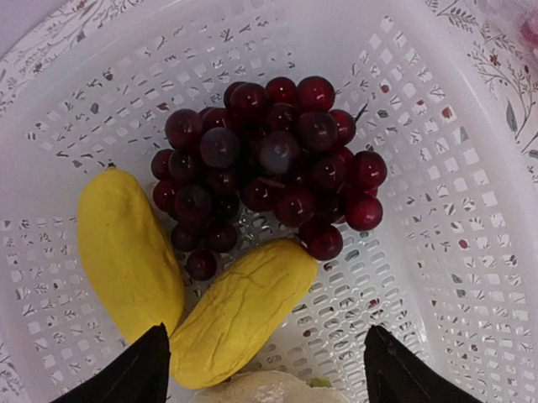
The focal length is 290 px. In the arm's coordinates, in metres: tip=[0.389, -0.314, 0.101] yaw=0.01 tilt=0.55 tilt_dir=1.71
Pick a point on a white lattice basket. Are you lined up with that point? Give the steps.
White lattice basket: at (443, 274)
Where the gripper would land: (275, 305)
Error right in the image ≈ 0.102 m
Error up in the image ≈ 0.009 m
Image right, in the arm's axes = (cos(yaw), sin(yaw)) = (cos(0.01), sin(0.01)) = (1.000, 0.010)
Image up, in the arm's axes = (-sin(yaw), cos(yaw)) = (-0.010, 1.000)
Move = error right · image right + error up · image up = 0.102 · (1.000, 0.010) + 0.009 · (-0.010, 1.000) = (0.102, 0.010) m
New position = tip + move = (0.389, -0.314) + (0.102, 0.010) = (0.491, -0.304) m
Distance to move = √(0.102² + 0.010²) = 0.102 m
Lined up (within 0.02 m)? 0.102 ≥ 0.02, so no
